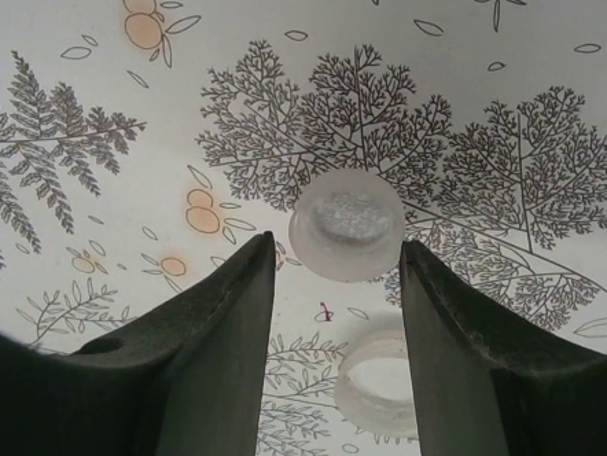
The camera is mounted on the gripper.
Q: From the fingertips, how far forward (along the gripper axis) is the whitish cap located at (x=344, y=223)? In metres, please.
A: Looks like 0.015 m.
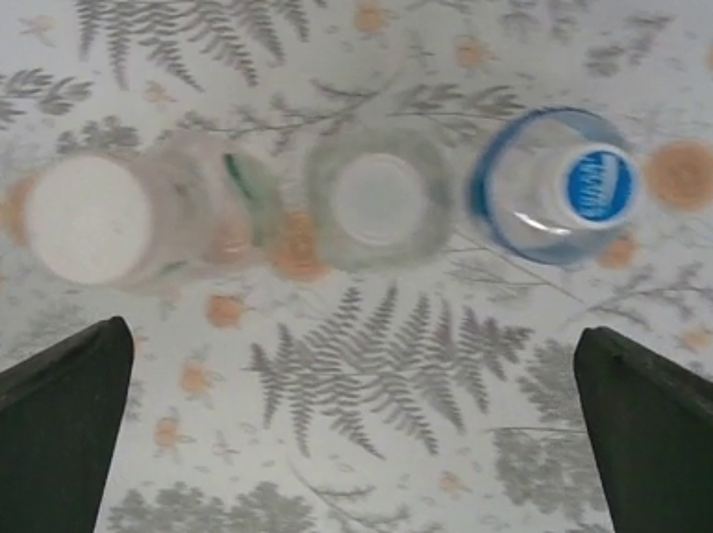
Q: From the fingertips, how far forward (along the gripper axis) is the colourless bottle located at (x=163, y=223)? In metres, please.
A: Looks like 0.062 m.
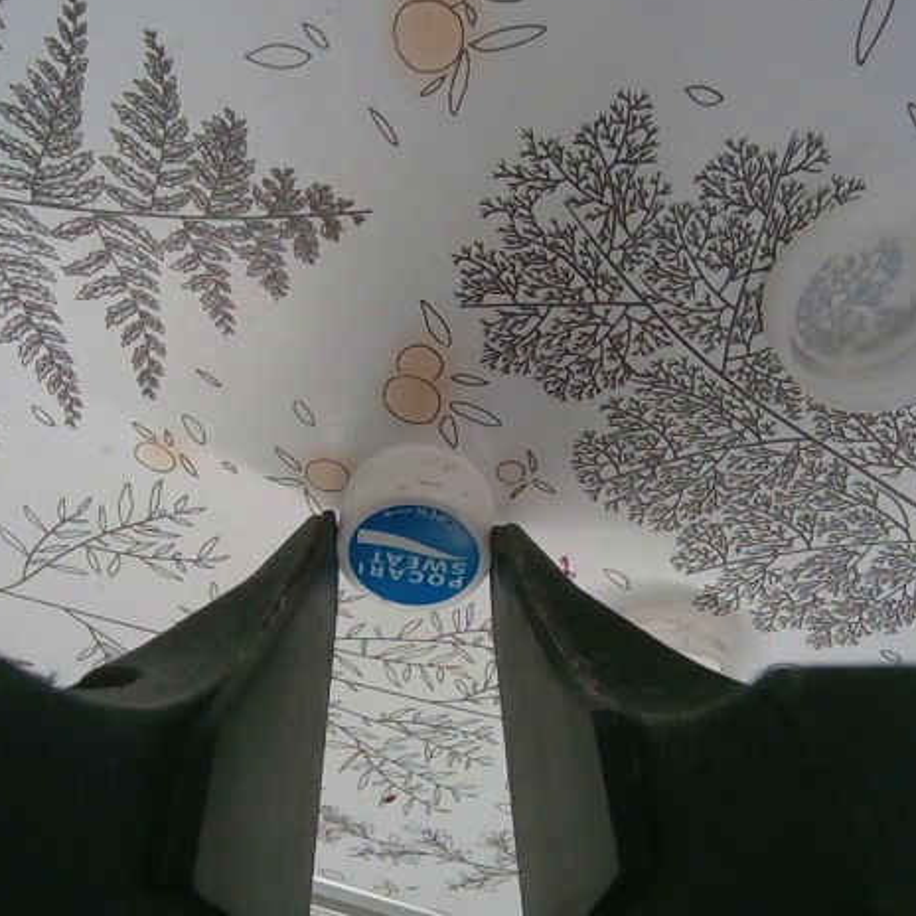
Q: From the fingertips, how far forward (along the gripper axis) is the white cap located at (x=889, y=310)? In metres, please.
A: Looks like 0.018 m.
